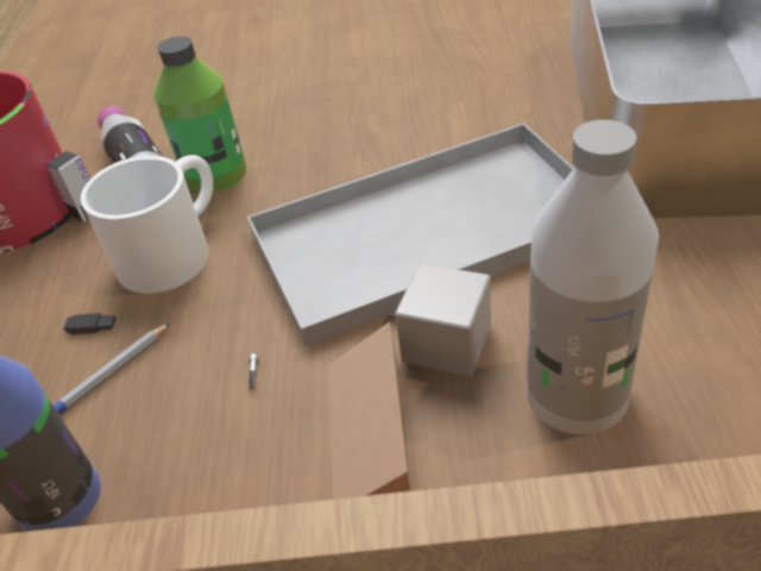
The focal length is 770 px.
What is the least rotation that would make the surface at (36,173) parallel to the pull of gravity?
0 deg
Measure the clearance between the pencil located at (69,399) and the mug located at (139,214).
44 millimetres
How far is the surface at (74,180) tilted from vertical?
0 deg
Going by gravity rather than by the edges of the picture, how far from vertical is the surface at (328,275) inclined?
90 deg
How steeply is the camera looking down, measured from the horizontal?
44 deg
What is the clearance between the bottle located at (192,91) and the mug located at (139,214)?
29 millimetres
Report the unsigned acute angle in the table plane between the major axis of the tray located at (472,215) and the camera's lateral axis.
23 deg
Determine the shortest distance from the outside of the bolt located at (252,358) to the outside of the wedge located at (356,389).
51 millimetres
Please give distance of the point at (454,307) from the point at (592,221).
147 millimetres
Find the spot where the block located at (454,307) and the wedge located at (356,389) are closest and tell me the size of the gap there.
4 millimetres
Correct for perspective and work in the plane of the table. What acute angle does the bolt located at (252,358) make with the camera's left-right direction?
86 deg
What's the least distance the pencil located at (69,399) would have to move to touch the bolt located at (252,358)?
79 millimetres
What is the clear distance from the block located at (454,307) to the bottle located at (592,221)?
38 millimetres
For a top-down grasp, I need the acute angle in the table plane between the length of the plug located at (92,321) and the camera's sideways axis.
1 deg
